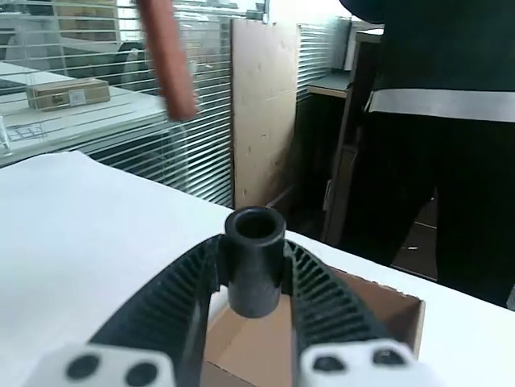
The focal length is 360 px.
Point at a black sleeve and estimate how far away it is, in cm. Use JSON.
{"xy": [255, 258], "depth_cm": 12.0}
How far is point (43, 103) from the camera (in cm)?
82.2
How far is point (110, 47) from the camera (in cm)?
90.9
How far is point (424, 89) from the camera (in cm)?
63.1
